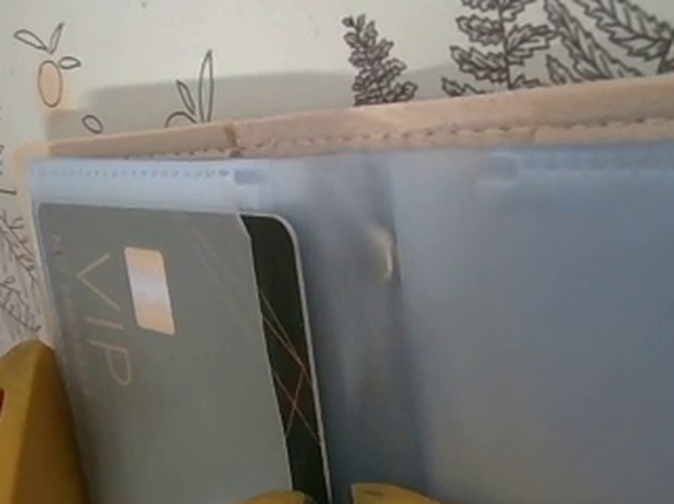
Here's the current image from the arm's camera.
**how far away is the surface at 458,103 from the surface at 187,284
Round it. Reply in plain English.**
From the surface at 187,284 to the surface at 458,103 it is 4 cm.

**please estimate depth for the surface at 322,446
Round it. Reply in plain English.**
The camera depth at the surface at 322,446 is 10 cm.

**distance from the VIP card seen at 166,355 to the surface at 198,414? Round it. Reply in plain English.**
Measured point to point, the VIP card seen at 166,355 and the surface at 198,414 are 1 cm apart.

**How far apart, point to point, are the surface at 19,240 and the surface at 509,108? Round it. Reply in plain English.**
The distance separating the surface at 19,240 and the surface at 509,108 is roughly 12 cm.

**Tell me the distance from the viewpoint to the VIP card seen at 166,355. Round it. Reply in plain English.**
The VIP card seen at 166,355 is at a depth of 11 cm.

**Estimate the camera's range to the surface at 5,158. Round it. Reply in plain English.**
Seen from the camera, the surface at 5,158 lies at a depth of 16 cm.

